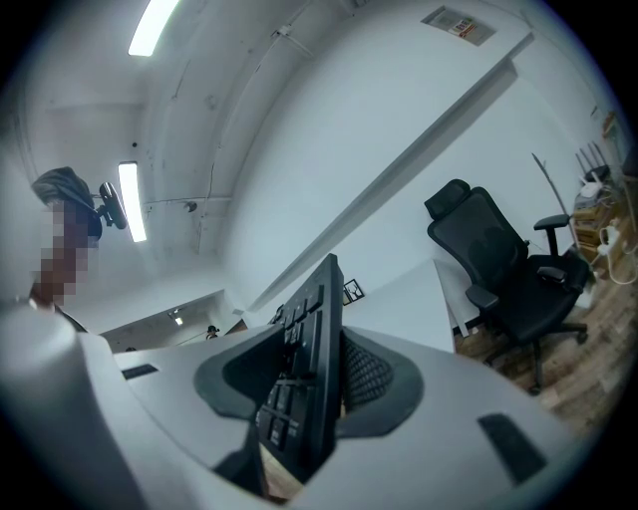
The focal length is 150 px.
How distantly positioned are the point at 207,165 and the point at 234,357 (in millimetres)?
1209

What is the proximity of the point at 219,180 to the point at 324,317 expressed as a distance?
1.182 meters

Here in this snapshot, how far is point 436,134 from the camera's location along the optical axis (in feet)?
1.109

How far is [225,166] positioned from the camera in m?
0.842

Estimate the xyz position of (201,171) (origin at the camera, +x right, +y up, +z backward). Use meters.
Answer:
(-0.830, 0.584, -0.853)

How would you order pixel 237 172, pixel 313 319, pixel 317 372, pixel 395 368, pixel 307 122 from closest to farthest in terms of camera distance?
pixel 395 368 < pixel 317 372 < pixel 313 319 < pixel 307 122 < pixel 237 172

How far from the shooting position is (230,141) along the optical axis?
713 mm

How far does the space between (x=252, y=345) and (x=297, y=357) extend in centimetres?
4.2

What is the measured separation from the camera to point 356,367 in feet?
0.238

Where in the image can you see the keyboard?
(305, 398)

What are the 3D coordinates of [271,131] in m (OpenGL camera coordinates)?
(-0.258, 0.686, -0.702)

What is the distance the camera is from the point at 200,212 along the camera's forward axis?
3.768 ft

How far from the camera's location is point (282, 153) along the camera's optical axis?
0.757 m

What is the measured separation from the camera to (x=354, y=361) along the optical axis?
0.250 feet

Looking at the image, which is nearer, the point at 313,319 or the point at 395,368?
the point at 395,368

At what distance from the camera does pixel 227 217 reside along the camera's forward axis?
127.1cm

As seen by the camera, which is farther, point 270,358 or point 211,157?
point 211,157

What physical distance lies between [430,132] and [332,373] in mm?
647
